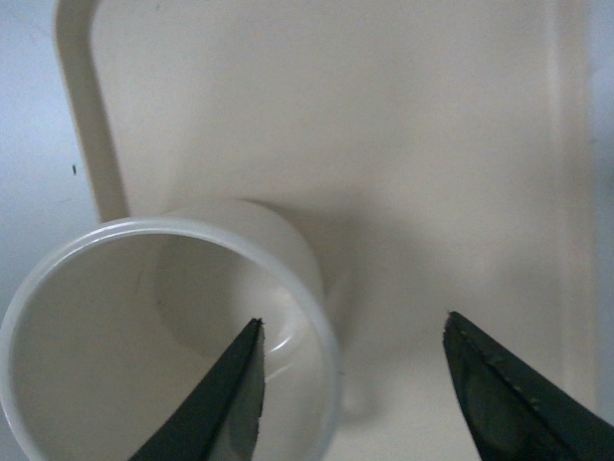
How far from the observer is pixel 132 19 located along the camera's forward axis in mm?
175

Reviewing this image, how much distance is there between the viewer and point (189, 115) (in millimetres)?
182

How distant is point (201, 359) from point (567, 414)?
6.34 inches

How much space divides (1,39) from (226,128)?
0.351 feet

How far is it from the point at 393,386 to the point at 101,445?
13.4 cm

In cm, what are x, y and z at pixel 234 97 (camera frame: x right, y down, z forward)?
(-3.3, -6.1, 18.0)

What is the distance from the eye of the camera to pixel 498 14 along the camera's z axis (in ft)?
0.573

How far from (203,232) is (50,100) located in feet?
0.435

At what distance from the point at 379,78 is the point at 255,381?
0.467 feet

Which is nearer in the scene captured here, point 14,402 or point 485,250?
point 14,402

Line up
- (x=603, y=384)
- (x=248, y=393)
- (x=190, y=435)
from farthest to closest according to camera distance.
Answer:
1. (x=603, y=384)
2. (x=248, y=393)
3. (x=190, y=435)

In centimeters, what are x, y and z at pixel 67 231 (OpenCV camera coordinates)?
(-11.6, 0.0, 19.0)

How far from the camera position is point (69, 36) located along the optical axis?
17.3 centimetres

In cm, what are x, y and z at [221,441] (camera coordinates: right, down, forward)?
(-1.5, 3.7, 6.8)

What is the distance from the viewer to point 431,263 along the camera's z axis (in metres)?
0.191

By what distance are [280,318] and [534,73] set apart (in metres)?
0.163

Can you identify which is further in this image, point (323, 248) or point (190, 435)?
point (323, 248)

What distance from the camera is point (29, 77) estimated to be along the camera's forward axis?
0.179 meters

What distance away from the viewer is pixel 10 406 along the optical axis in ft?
0.353

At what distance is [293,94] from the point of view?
0.591ft

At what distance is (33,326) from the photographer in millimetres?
110

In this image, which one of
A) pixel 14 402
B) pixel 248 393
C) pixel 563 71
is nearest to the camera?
pixel 248 393

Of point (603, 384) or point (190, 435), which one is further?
point (603, 384)
